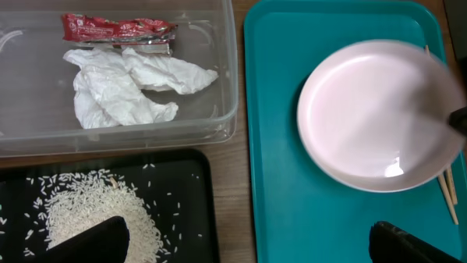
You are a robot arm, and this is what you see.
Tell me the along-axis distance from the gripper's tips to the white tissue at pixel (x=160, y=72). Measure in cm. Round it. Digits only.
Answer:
23
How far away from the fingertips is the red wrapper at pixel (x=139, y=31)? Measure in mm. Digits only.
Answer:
299
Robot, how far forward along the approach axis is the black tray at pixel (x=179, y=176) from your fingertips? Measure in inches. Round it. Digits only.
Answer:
8
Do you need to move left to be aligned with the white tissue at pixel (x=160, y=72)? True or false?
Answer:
true
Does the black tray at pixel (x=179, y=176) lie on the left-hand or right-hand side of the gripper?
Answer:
left
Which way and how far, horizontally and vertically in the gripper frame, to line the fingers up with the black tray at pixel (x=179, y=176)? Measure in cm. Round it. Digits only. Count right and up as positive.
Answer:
[-9, -11]
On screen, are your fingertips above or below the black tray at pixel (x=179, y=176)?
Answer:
below
